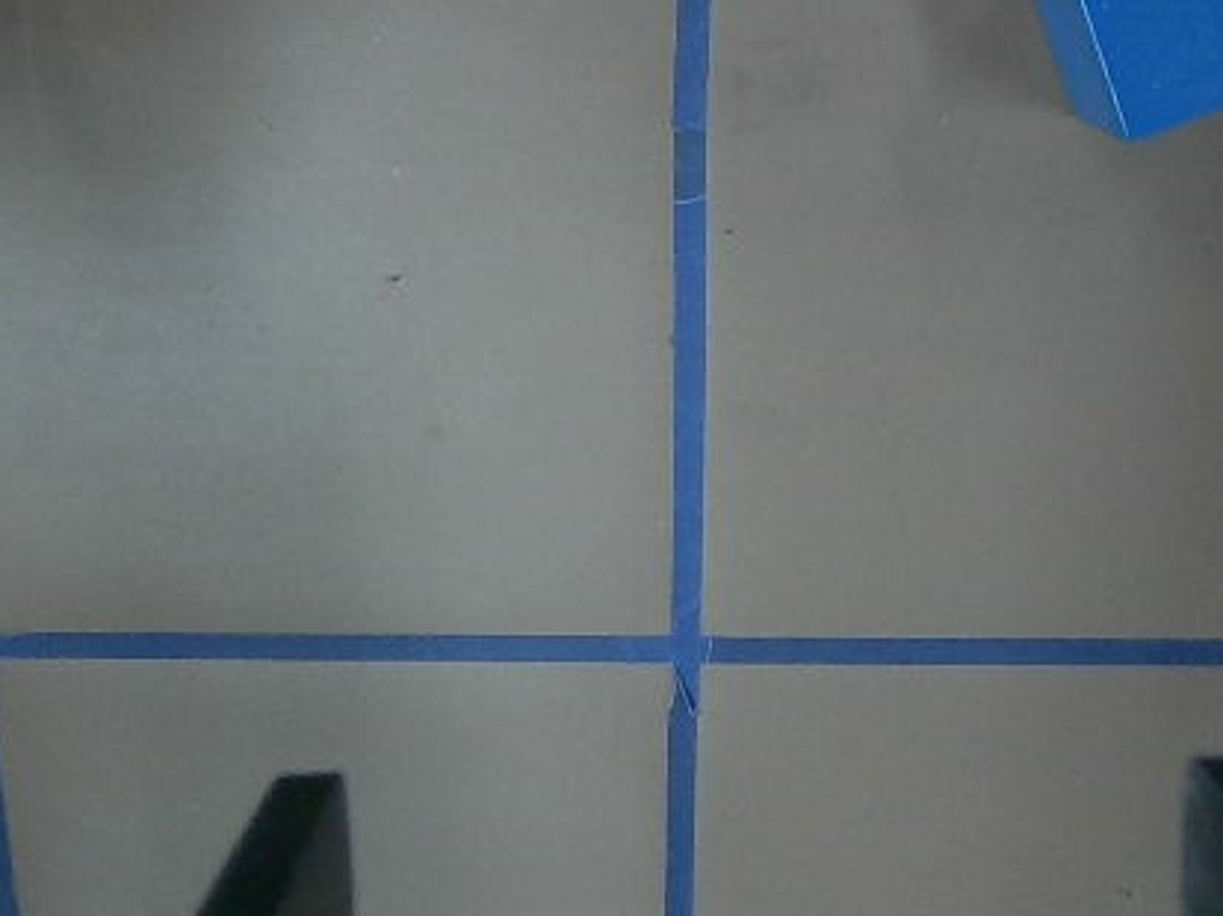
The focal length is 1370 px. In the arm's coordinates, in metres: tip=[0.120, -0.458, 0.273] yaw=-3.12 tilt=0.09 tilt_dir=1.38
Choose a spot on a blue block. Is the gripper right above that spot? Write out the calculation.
Blue block: at (1165, 19)
Where the gripper would land: (710, 310)
Error right in the image ≈ 0.119 m
Error up in the image ≈ 0.087 m
Image right, in the arm's axes = (cos(yaw), sin(yaw)) = (cos(-3.12), sin(-3.12)) = (-1.000, -0.022)
Image up, in the arm's axes = (-sin(yaw), cos(yaw)) = (0.022, -1.000)
Move = error right * image right + error up * image up = 0.119 * (-1.000, -0.022) + 0.087 * (0.022, -1.000) = (-0.117, -0.090) m
Goal = tip + move = (0.120, -0.458) + (-0.117, -0.090) = (0.003, -0.548) m
Distance to move = sqrt((-0.117)^2 + (-0.090)^2) = 0.148 m
Lined up (within 0.02 m)? 0.148 >= 0.02, so no
